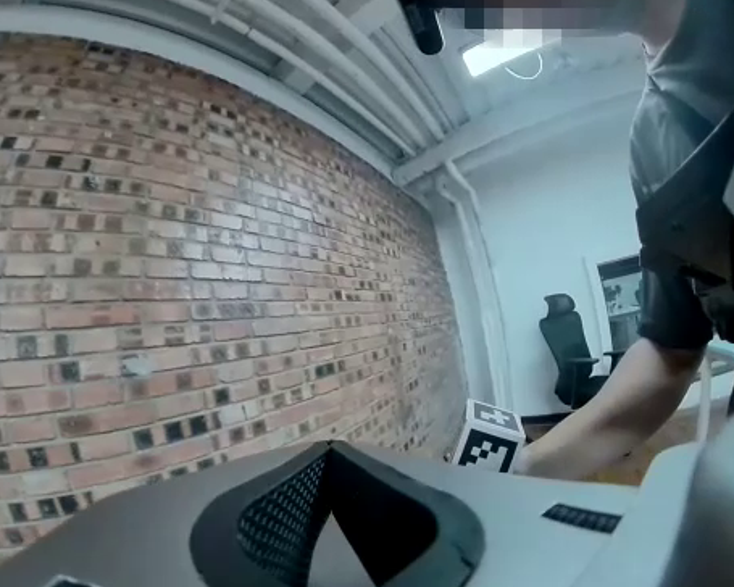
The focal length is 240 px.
Q: Less than 3.1 m between the lens and the point at (465, 263)?
A: Yes
Q: Does the point at (371, 189) appear deeper in the image than the point at (521, 186)?
A: No
Q: Compare the depth of the point at (496, 224) and the point at (484, 158); which is closer to the camera? Tell me briefly.
A: Looks like the point at (484, 158).
Q: How far away does the point at (536, 344) sit from the point where this was shot (meters)? Tell me briefly.
A: Depth: 1.98 m.
